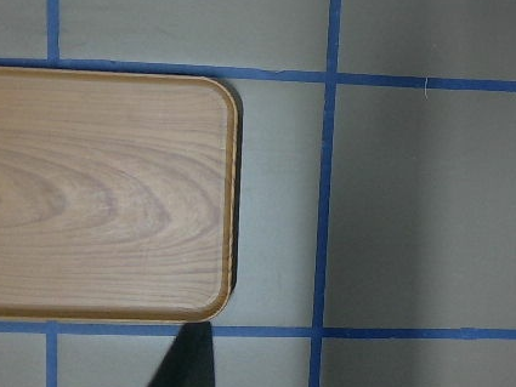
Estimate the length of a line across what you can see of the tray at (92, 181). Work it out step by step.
Real size ≈ 22.6 cm
Edge pixels: (87, 319), (92, 72)
Apparent size = sqrt((92 - 87)^2 + (319 - 72)^2) = 247 px
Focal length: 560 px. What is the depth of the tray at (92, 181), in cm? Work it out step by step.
Depth = focal length * real size / apparent size = 560 * 22.6 / 247 = 51.2 cm
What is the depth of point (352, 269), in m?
0.529
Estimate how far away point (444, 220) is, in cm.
53.1
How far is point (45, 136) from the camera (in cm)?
49.4
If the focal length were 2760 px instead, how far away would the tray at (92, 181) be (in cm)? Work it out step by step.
Depth = focal length * real size / apparent size = 2760 * 22.6 / 247 = 252.5 cm
